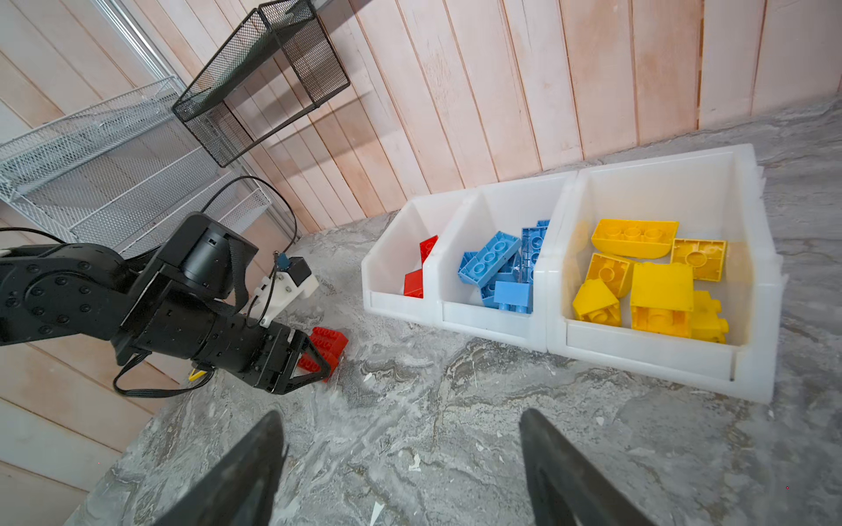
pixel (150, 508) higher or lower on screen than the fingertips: Lower
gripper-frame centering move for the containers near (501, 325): Right 10 cm / down 9 cm
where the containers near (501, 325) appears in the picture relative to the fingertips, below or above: Above
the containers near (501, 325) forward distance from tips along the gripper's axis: 16 cm
